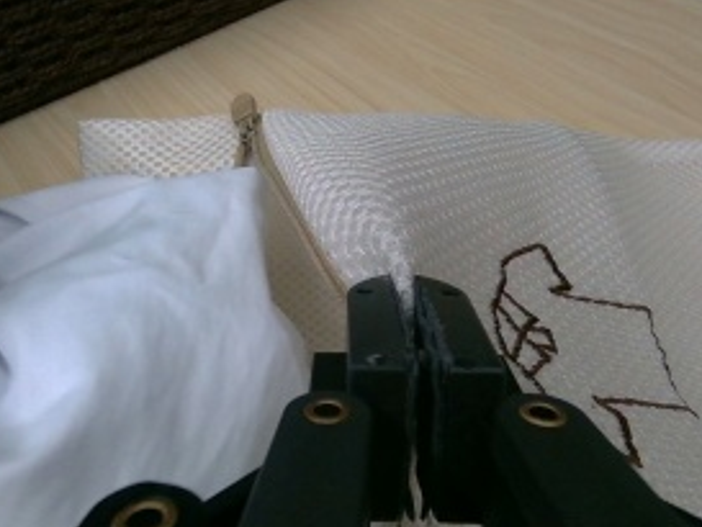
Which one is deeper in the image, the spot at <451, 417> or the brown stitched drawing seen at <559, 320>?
The brown stitched drawing seen at <559, 320>
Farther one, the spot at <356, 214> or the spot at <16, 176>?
The spot at <16, 176>
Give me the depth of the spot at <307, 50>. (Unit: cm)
36.2 centimeters
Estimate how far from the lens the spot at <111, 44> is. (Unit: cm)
34.8 centimeters
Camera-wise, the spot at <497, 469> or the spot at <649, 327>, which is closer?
The spot at <497, 469>
